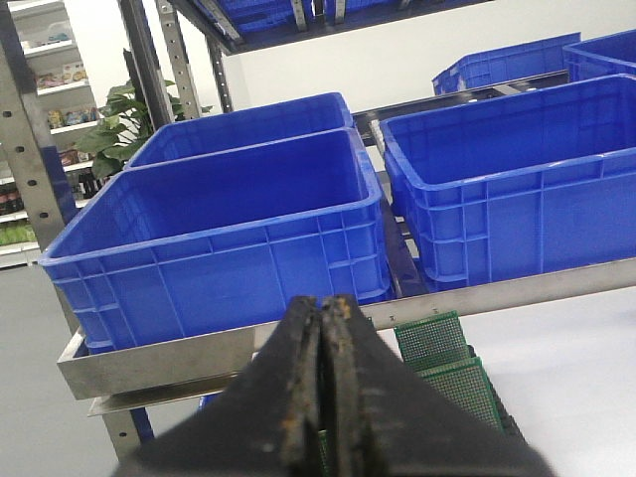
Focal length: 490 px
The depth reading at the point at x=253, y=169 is 87 cm.
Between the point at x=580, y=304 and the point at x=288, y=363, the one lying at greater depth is the point at x=580, y=304.
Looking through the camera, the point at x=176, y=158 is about 116 cm away.
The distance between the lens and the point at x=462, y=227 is 59 cm.
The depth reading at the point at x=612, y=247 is 62 cm.
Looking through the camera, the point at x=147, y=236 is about 89 cm away.
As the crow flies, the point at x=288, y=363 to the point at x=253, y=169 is 80 cm.
